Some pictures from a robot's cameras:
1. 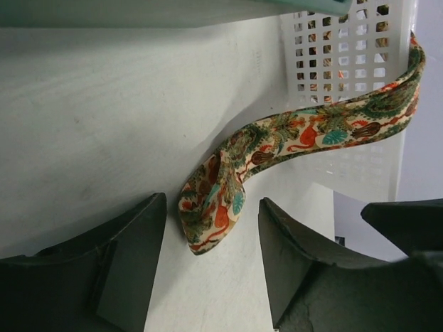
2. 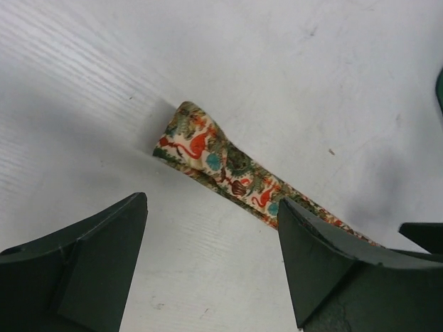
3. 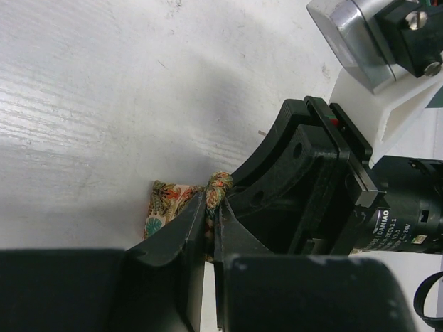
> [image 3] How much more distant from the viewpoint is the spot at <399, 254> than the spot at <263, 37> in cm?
Something like 25 cm.
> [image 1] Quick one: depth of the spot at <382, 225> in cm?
Depth: 21 cm.
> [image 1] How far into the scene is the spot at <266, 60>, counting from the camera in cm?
Maybe 25 cm.
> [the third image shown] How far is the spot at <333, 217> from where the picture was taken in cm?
Approximately 14 cm.
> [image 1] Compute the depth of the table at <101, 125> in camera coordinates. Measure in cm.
12 cm from the camera.
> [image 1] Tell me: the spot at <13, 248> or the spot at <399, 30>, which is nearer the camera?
The spot at <13, 248> is closer.
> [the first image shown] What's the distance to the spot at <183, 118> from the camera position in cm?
About 17 cm from the camera.
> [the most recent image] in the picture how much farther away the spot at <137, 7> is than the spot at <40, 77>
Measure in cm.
About 3 cm further away.
